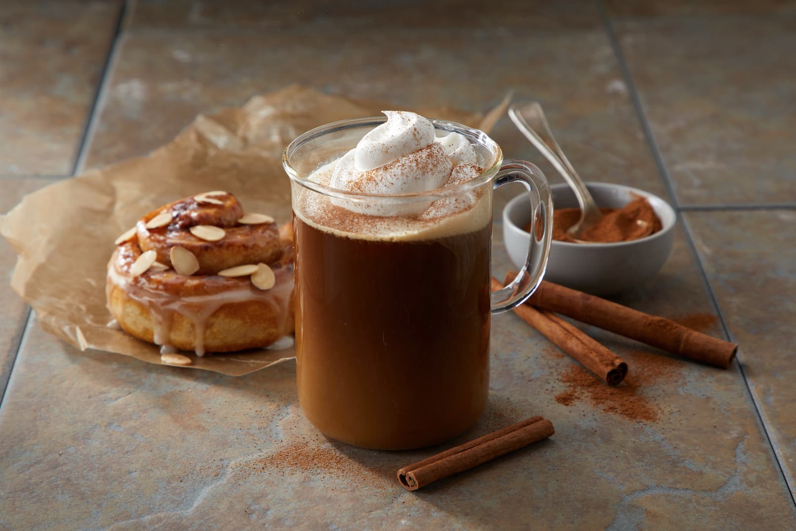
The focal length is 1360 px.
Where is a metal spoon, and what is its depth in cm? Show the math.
Position in the image: (558, 160)
Edges: (521, 102), (586, 243)
Size in pixels = √((586 - 521)² + (243 - 102)²) = 155 px
Physical size ≈ 7.8 cm
Depth = focal length · physical size / size in pixels = 1360 · 7.8 / 155 = 68.4 cm
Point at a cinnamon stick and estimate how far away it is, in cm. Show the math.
Position in the image: (634, 324)
Edges: (515, 273), (733, 356)
Size in pixels = √((733 - 515)² + (356 - 273)²) = 233 px
Physical size ≈ 10.8 cm
Depth = focal length · physical size / size in pixels = 1360 · 10.8 / 233 = 63.0 cm
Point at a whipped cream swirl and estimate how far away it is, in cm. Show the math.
Position in the image: (403, 165)
Edges: (331, 185), (471, 145)
Size in pixels = √((471 - 331)² + (185 - 145)²) = 146 px
Physical size ≈ 5.6 cm
Depth = focal length · physical size / size in pixels = 1360 · 5.6 / 146 = 52.2 cm
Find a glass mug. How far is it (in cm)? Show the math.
Position in the image: (400, 294)
Edges: (383, 446), (433, 122)
Size in pixels = √((433 - 383)² + (446 - 122)²) = 328 px
Physical size ≈ 13.1 cm
Depth = focal length · physical size / size in pixels = 1360 · 13.1 / 328 = 54.3 cm
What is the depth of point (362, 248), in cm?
51.8
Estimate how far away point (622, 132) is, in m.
0.88
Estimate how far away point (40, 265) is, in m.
0.67
